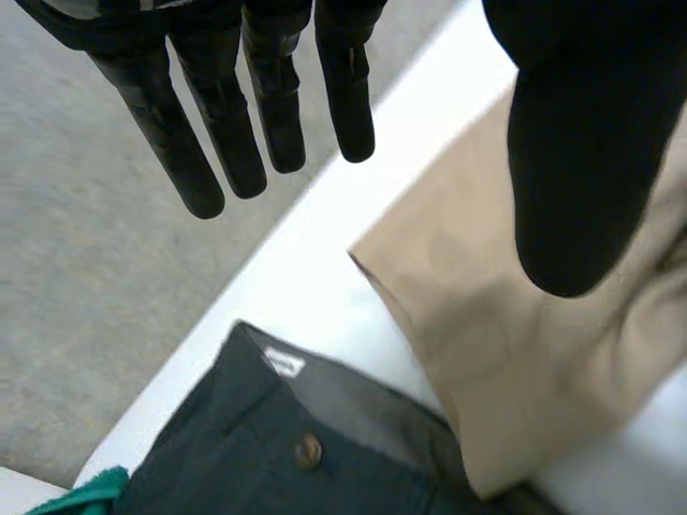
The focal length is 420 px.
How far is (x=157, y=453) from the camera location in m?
0.336

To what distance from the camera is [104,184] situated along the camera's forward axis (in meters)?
0.540

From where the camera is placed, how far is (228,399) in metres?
0.324

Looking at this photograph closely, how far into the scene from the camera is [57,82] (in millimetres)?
499

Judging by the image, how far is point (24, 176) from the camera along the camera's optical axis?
1.645ft

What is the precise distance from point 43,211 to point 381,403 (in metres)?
0.499

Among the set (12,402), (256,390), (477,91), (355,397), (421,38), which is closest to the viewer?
(355,397)

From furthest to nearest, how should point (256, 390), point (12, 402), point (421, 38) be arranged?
point (421, 38) → point (12, 402) → point (256, 390)

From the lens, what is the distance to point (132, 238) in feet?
1.857

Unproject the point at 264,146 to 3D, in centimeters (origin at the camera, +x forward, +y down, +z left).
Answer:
(62.6, -17.1, 11.9)

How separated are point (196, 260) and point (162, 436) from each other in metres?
0.289

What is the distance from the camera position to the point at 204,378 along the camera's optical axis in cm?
39.2

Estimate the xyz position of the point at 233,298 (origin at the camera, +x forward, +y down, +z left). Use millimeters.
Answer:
(578, 52, 152)

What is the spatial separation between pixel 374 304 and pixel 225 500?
166 mm

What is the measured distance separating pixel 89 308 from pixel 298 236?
0.973ft

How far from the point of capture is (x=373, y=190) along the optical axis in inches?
18.61

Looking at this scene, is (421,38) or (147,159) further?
(421,38)

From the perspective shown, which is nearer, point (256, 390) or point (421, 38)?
point (256, 390)

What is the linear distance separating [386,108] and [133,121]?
355 mm

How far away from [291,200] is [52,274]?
33.4 cm

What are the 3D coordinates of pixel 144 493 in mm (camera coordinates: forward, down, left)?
(303, 169, 145)

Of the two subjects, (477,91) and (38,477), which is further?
(38,477)

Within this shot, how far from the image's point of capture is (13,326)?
20.63 inches
